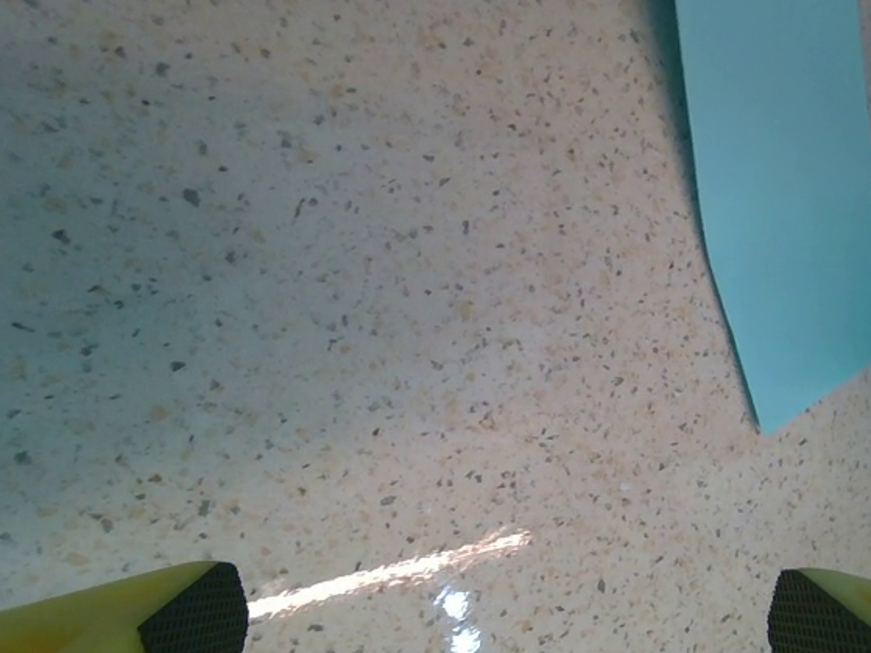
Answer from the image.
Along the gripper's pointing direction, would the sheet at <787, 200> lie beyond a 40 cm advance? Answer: No.
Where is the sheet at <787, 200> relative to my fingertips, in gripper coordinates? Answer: Right by 0.118 m; up by 0.021 m; forward by 0.196 m.
